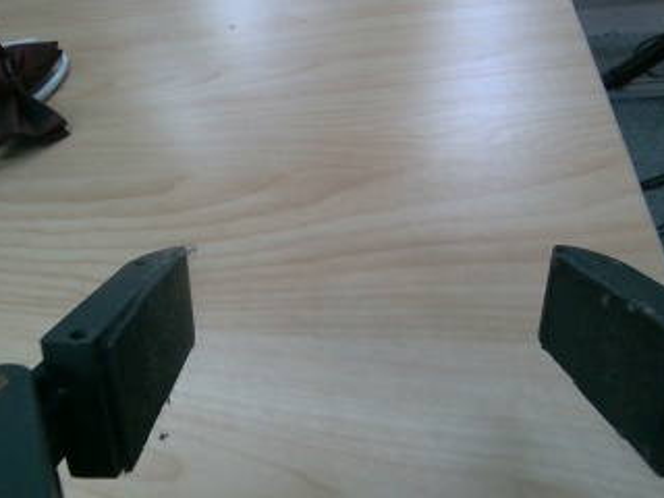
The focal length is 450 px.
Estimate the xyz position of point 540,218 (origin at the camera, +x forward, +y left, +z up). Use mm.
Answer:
(171, -79, 11)

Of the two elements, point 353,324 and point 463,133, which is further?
point 463,133

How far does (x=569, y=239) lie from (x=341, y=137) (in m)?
0.113

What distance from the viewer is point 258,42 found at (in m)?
0.303

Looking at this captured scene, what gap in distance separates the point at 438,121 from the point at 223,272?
0.124m

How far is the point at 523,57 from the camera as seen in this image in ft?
0.775

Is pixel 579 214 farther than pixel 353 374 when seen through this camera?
Yes

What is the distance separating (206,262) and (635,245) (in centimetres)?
16.2

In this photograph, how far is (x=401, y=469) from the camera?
0.419 feet

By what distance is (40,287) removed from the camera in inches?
7.78

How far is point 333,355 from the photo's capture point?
0.501 ft

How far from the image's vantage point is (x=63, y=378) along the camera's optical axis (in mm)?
65

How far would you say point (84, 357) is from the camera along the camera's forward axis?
0.064 meters

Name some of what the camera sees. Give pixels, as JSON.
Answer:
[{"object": "bow tie", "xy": [3, 106]}]

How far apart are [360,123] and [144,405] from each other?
7.19 inches

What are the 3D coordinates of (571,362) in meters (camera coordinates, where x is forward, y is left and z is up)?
(0.088, -0.047, -0.022)

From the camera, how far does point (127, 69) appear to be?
0.316 m

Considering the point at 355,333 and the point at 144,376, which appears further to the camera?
the point at 355,333
